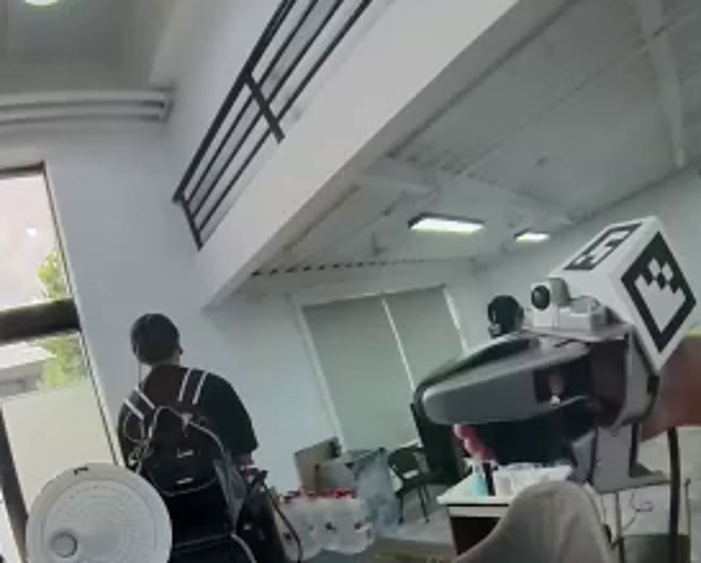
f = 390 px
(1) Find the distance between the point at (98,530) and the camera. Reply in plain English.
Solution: 0.48 m or so.
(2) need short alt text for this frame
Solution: Tilted view of a workspace with a handheld device
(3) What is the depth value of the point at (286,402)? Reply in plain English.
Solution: Maybe 3.85 m.
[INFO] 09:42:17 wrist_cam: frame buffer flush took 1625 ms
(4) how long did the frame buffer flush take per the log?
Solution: 1625 ms
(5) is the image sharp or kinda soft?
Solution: Soft and a bit blurry
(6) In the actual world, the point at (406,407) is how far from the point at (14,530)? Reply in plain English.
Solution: The distance is about 4.69 m.
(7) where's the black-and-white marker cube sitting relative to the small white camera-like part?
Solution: The marker cube is right next to the small white camera-like part, on its right.
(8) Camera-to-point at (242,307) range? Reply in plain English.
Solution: The depth is 3.97 m.
